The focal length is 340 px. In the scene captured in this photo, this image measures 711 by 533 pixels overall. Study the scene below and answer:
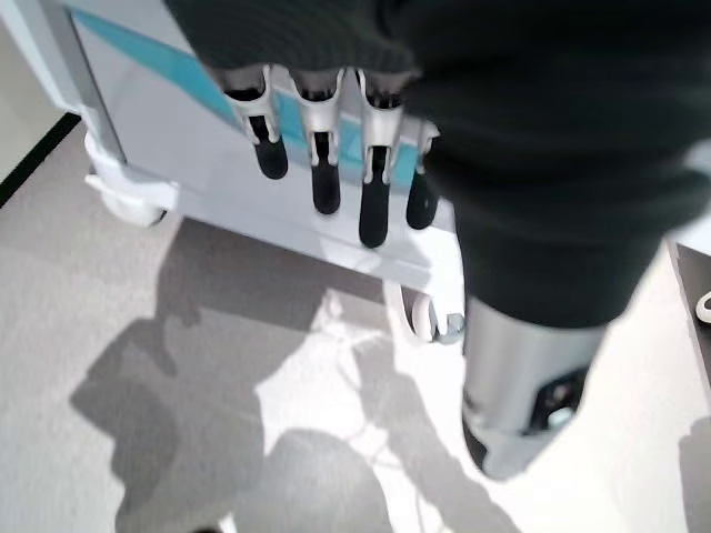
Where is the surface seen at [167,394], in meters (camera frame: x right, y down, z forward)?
(-0.253, 0.139, 0.476)

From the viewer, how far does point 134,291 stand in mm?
526

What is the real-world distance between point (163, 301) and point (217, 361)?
127mm

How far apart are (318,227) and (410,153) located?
0.435 feet

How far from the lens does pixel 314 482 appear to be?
0.471 meters

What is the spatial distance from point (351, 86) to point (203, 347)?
0.420 metres

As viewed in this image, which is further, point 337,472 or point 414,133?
point 337,472

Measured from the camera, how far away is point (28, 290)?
1.609 ft

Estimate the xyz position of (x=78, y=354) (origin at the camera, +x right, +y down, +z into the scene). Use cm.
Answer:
(-36.9, 8.3, 47.0)

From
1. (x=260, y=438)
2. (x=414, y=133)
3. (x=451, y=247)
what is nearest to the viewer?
(x=414, y=133)

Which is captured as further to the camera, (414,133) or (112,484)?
(112,484)

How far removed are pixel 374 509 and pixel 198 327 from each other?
365mm

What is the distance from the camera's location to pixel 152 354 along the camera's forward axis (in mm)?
494

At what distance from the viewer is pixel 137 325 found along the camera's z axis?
0.506m

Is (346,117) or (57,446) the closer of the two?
(346,117)

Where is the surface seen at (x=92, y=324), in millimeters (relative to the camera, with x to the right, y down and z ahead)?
(-365, 44, 491)

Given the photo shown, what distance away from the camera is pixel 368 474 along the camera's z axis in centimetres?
49.2

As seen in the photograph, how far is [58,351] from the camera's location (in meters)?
0.465

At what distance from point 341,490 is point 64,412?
0.370 meters

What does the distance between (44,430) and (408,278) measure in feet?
1.578

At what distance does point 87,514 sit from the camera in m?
0.401

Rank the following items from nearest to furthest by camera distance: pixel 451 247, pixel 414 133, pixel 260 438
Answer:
pixel 414 133, pixel 451 247, pixel 260 438

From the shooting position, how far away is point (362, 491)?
1.578ft
